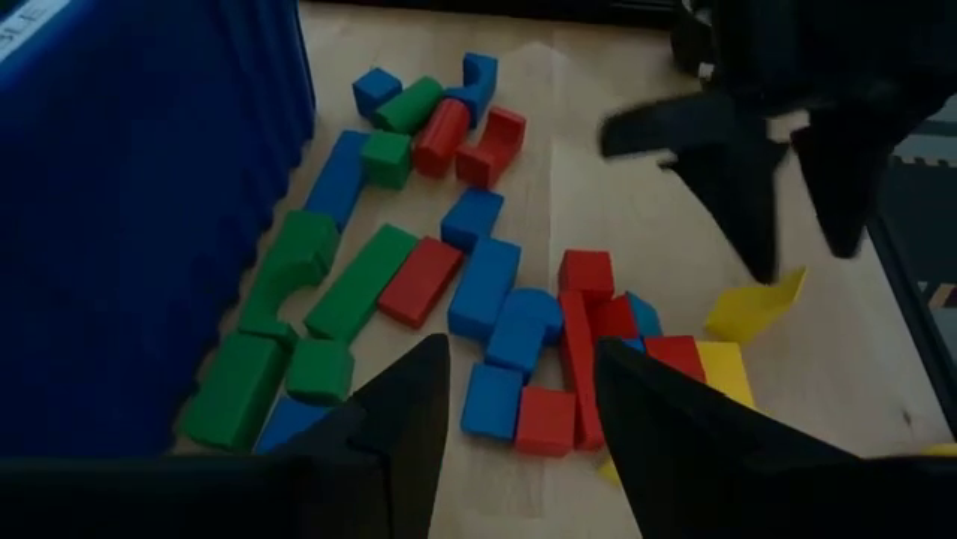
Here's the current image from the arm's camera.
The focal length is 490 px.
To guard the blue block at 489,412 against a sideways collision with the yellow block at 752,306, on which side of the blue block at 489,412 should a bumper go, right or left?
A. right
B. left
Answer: A.
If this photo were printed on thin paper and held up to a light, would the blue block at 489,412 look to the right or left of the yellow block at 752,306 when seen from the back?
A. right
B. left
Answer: A.
